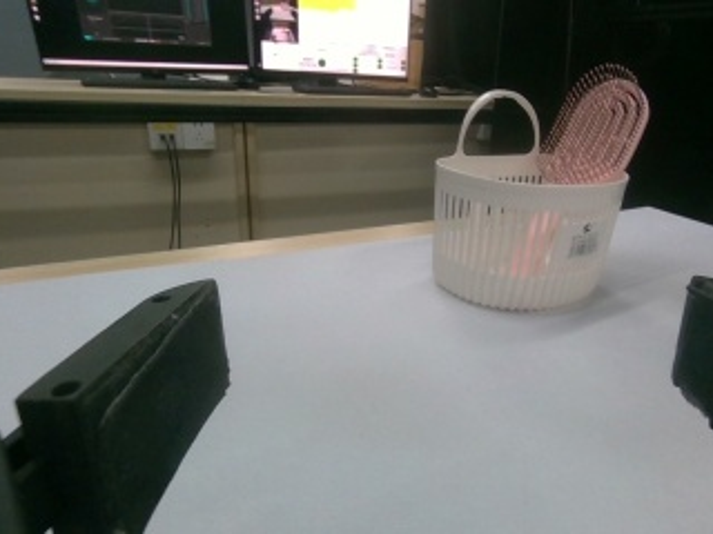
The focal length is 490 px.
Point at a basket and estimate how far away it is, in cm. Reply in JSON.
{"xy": [524, 228], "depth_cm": 33.8}
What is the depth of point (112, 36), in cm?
147.7
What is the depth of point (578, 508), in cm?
20.6
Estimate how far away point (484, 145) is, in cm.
168.0
